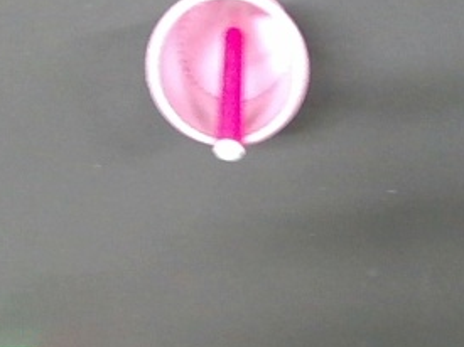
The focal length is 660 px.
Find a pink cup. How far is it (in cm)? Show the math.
Location: (169, 54)
Edge pixels: (169, 8), (285, 124)
Apparent size = sqrt((285 - 169)^2 + (124 - 8)^2) = 164 px
Real size ≈ 9.2 cm
Distance from the camera = focal length * real size / apparent size = 660 * 9.2 / 164 = 37.0 cm
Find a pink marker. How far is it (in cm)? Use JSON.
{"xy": [230, 122], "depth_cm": 35.5}
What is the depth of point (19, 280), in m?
0.540
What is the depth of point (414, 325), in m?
0.552
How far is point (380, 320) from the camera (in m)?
0.551
